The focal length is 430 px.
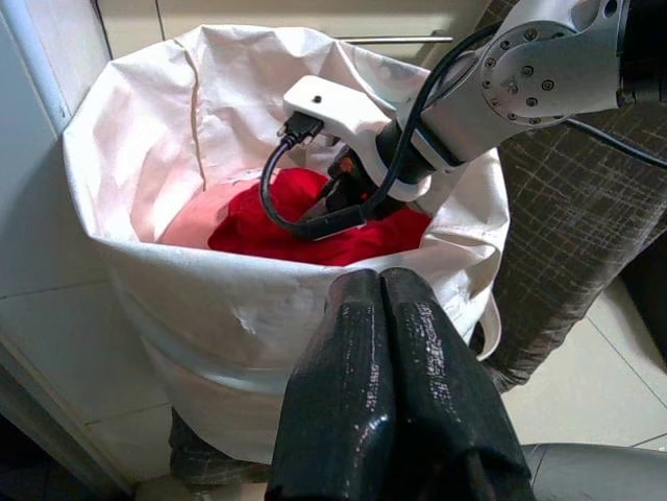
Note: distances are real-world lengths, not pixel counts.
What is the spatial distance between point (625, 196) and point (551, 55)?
287 mm

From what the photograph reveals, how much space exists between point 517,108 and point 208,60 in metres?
0.321

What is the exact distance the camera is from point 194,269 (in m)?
0.226

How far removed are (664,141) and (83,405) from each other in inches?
27.32

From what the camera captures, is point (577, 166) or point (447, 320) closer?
point (447, 320)

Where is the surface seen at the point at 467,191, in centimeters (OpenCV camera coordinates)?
(10.2, -4.7, 32.3)

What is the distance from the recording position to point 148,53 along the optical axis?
0.366 meters

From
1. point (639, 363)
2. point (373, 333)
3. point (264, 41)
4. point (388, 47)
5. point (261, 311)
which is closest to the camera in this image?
point (373, 333)

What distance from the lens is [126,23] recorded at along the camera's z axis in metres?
0.445

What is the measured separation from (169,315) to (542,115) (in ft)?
0.801

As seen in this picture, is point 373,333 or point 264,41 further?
point 264,41

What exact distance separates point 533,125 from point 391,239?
18.0 cm

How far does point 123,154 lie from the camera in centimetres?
34.2

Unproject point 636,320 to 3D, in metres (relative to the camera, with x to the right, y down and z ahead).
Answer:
(0.709, 0.161, 0.981)

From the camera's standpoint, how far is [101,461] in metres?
0.623

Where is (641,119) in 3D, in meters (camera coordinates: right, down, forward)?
(0.292, -0.127, 0.397)

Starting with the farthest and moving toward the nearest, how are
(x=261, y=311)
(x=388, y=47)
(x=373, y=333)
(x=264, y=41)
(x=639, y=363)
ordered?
(x=639, y=363), (x=388, y=47), (x=264, y=41), (x=261, y=311), (x=373, y=333)

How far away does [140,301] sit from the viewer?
270mm

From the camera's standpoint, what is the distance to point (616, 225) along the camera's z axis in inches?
16.33

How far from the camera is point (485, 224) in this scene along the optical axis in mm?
299

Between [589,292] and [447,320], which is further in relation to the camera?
[589,292]

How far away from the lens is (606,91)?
190 mm

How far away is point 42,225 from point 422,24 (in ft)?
1.651
